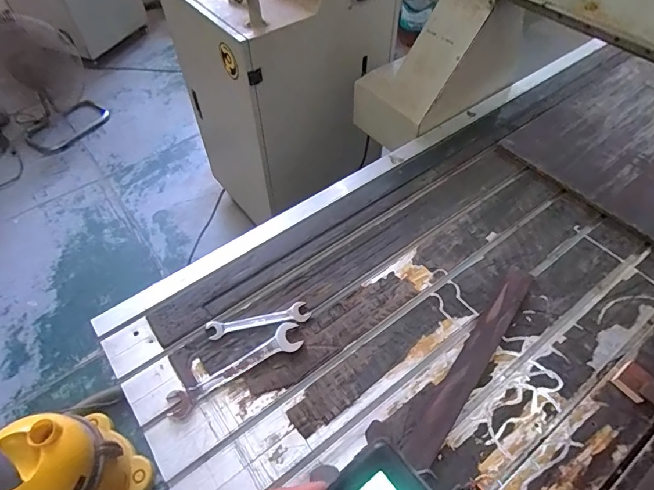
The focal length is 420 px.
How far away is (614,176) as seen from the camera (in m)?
1.01

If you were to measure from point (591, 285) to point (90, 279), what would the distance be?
5.894 ft

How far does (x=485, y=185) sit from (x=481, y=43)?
13.82 inches

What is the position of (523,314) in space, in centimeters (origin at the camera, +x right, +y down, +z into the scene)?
(37.1, 13.1, 80.1)

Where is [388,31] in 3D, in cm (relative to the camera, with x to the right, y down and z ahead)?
(19.4, -67.5, 134.0)

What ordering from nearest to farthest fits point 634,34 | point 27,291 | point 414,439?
point 414,439, point 634,34, point 27,291

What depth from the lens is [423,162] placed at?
3.509 ft

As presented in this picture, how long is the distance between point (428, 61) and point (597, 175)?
506mm

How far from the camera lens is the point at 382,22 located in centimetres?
130.2

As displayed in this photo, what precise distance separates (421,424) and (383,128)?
2.725 ft

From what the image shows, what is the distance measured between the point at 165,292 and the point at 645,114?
129.9 cm

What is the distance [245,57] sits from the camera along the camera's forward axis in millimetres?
1118

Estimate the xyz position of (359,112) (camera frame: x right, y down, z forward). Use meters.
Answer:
(0.095, -0.386, 1.231)

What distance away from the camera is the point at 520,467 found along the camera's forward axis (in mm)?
647

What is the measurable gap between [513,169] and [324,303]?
1.935ft

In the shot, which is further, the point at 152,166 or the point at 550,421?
the point at 152,166

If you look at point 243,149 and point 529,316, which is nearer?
point 529,316

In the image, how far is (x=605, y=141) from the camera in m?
1.07

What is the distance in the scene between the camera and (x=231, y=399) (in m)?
0.72

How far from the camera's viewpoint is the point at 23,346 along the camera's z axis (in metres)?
1.59

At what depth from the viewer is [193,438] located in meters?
0.68

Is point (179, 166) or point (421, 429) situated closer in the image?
point (421, 429)

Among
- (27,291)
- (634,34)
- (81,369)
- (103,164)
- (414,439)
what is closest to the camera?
(414,439)
